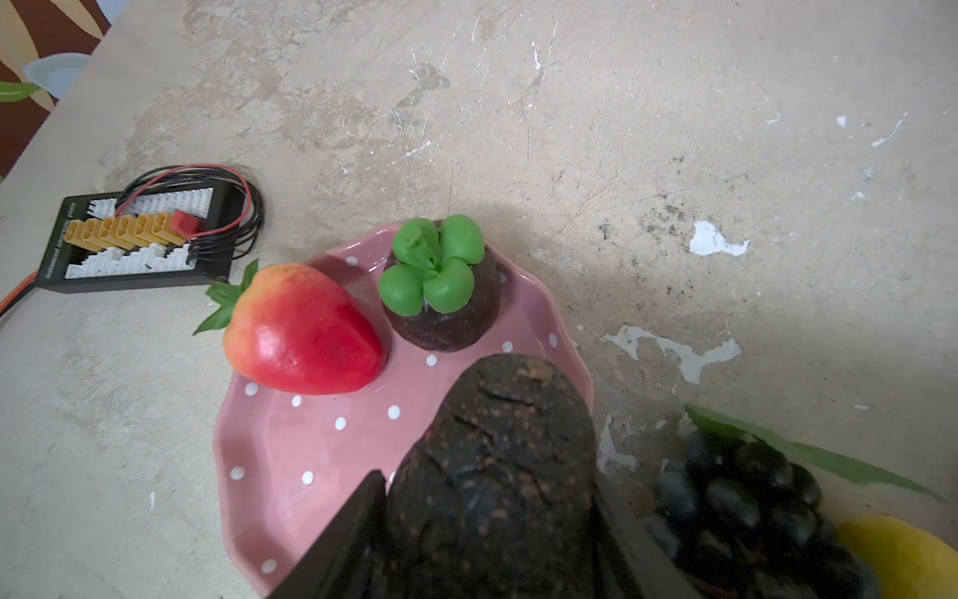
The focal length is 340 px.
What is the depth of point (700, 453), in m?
0.14
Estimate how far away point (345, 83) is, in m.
0.27
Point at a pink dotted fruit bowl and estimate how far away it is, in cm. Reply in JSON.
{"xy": [297, 448], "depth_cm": 18.5}
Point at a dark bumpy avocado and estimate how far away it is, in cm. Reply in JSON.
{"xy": [490, 493], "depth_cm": 6.6}
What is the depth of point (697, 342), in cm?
18.1
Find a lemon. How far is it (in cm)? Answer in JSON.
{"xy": [873, 539], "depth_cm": 12.8}
